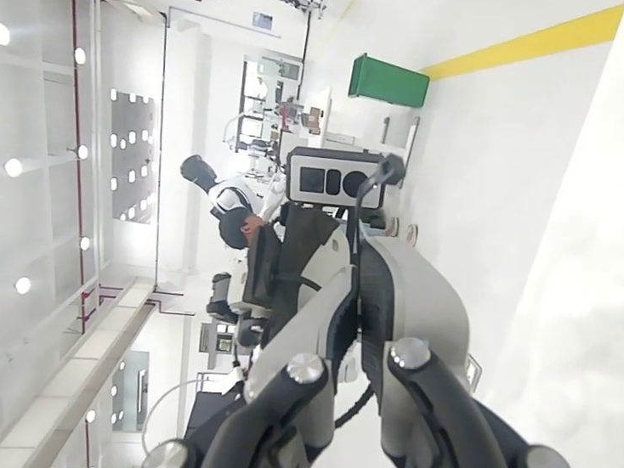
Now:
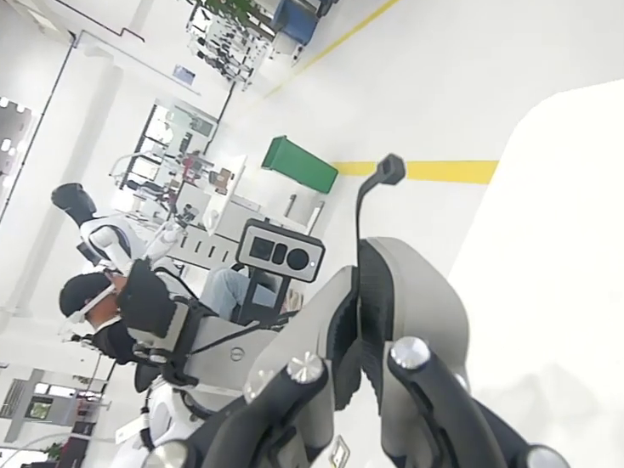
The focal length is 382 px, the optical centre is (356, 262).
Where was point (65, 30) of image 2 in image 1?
[157, 12]
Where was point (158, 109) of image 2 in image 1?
[249, 65]
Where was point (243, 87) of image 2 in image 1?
[319, 15]
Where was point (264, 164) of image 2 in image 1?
[351, 91]
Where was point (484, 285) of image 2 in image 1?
[614, 170]
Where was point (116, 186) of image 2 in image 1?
[232, 150]
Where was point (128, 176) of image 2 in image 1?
[239, 138]
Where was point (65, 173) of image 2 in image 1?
[192, 148]
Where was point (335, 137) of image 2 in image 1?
[421, 39]
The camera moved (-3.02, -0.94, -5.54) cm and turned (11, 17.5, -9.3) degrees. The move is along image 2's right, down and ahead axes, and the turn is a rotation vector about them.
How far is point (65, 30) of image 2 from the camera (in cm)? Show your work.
In image 1: (157, 12)
Lens distortion: small
Without the rotation = (157, 12) rotated by (-11, -17.5, 9.3) degrees = (60, 28)
Parallax in x = 60 − 65 = -5 px, too small to triangulate
Depth ≈ 591.6 cm
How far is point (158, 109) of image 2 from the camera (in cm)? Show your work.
In image 1: (249, 65)
Lens distortion: small
Without the rotation = (249, 65) rotated by (-11, -17.5, 9.3) degrees = (154, 108)
Parallax in x = 154 − 158 = -4 px, too small to triangulate
Depth ≈ 642.3 cm
